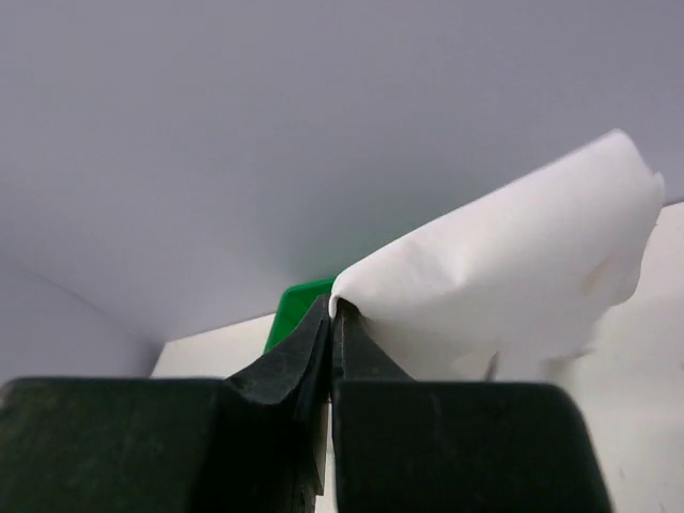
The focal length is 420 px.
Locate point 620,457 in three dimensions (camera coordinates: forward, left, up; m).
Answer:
(0.372, -0.242, -0.182)

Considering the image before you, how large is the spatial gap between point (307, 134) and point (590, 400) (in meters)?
0.409

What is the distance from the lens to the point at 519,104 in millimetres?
428

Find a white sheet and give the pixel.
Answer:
(513, 278)

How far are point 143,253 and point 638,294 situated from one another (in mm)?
697

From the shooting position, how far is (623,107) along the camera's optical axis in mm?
418

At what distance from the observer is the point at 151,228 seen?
2.096ft

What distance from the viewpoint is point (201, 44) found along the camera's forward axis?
1.366 feet

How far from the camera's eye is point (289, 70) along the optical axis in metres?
0.427

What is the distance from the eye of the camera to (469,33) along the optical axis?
15.07 inches

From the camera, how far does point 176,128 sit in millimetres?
497

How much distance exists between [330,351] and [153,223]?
0.609m

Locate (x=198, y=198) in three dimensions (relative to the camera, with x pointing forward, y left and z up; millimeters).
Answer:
(579, 211, 78)

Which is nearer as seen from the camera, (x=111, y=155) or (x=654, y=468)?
(x=654, y=468)

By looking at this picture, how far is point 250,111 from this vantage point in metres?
0.468

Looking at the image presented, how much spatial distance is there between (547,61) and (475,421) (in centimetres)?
44.6

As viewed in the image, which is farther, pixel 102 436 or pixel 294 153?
pixel 294 153
